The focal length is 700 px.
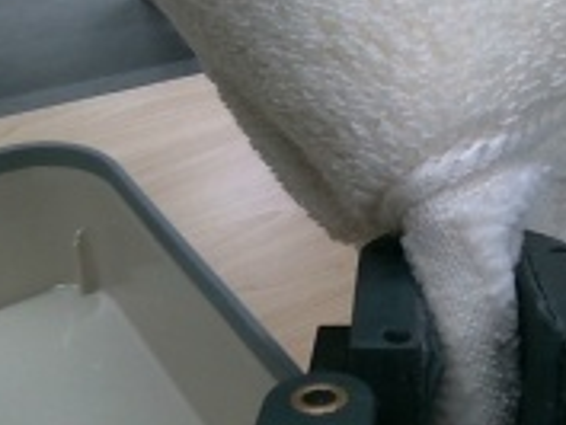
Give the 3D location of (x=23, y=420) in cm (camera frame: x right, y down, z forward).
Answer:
(-11.5, 9.4, 33.0)

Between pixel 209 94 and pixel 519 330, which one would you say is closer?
pixel 519 330

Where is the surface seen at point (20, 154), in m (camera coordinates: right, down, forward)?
(-0.120, -0.026, 0.348)

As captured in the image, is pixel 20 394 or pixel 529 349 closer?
pixel 529 349

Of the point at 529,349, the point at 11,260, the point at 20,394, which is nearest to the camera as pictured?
the point at 529,349

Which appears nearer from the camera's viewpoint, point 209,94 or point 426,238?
point 426,238

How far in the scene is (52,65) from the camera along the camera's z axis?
5.822ft

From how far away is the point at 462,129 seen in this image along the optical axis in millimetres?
91

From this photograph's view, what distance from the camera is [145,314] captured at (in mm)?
355

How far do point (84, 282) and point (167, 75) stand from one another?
146.0cm

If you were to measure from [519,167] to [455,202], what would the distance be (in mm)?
12

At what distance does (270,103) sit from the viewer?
95 mm

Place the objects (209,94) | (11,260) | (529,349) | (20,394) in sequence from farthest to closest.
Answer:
(209,94), (11,260), (20,394), (529,349)

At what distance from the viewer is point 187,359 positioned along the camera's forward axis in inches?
12.82

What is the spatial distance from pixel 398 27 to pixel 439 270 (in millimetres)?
32

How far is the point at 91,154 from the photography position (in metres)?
0.347

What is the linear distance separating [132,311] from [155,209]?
76 mm

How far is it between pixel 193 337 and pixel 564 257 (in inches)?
9.42

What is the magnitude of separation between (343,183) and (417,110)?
1.4cm

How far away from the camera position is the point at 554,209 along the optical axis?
103mm

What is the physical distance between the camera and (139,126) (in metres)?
0.537

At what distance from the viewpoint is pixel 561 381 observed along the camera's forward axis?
0.237ft

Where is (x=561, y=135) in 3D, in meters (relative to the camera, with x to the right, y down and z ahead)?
(0.042, -0.012, 0.100)
